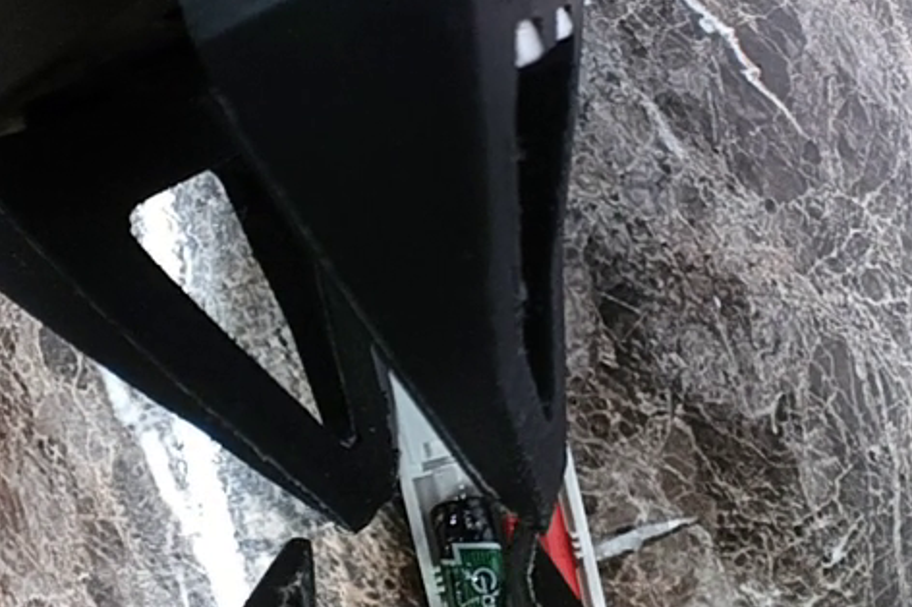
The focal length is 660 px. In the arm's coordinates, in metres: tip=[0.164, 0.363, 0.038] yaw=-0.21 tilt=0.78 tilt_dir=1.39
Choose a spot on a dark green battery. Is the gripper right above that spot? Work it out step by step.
Dark green battery: at (466, 526)
Spot straight below the gripper: (410, 558)
Offset right in the image ≈ 0.009 m
Offset up in the image ≈ 0.005 m
Image right, in the arm's axes = (cos(yaw), sin(yaw)) = (cos(-0.21), sin(-0.21)) = (0.978, -0.208)
Image up, in the arm's axes = (-sin(yaw), cos(yaw)) = (0.208, 0.978)
Move = offset right × image right + offset up × image up = 0.009 × (0.978, -0.208) + 0.005 × (0.208, 0.978) = (0.010, 0.003) m
Goal = tip + move = (0.164, 0.363) + (0.010, 0.003) = (0.174, 0.366) m
Length of the move = √(0.010² + 0.003²) = 0.010 m
Lined up (within 0.02 m)? 0.010 < 0.02, so yes
